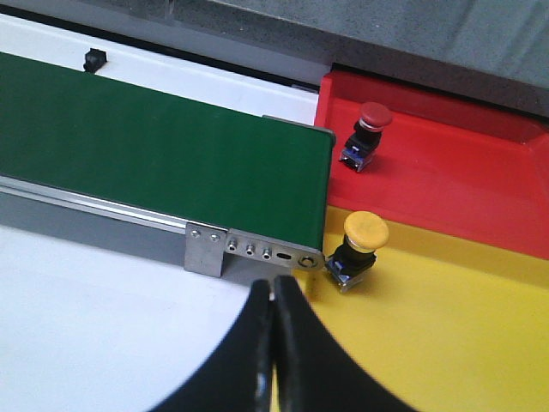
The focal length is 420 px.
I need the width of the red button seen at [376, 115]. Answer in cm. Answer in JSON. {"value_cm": 3.4}
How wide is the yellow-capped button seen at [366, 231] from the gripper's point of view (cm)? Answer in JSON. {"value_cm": 3.6}
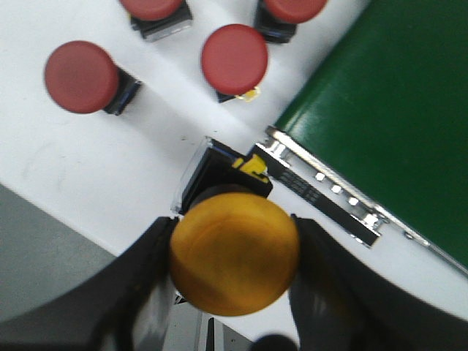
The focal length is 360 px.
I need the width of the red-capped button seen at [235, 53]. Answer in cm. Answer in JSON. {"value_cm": 3.6}
